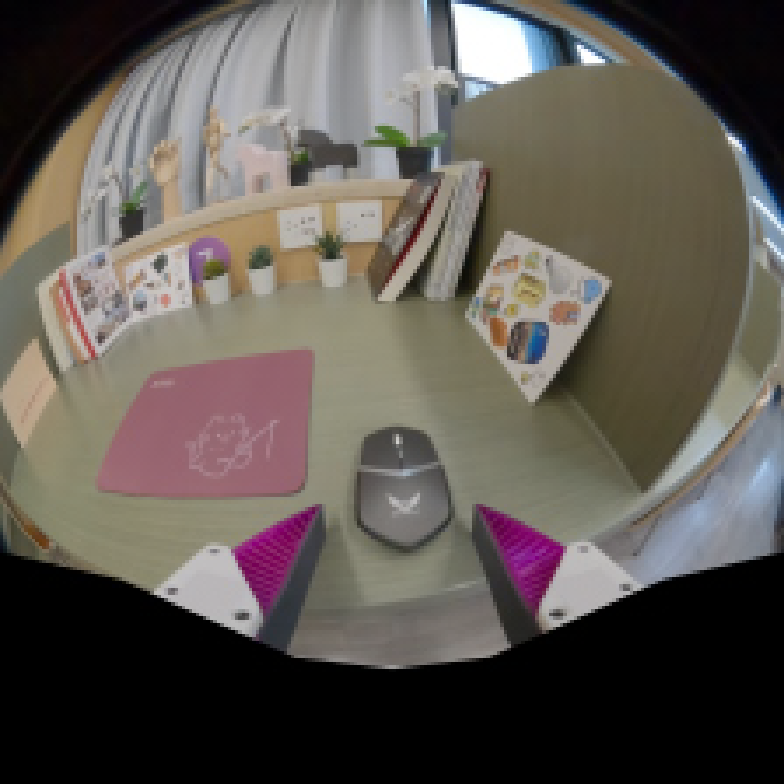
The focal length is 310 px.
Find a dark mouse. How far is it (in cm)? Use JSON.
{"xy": [404, 502], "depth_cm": 18.3}
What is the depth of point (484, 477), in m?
0.227
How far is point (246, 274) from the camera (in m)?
0.576
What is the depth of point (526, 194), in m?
0.305
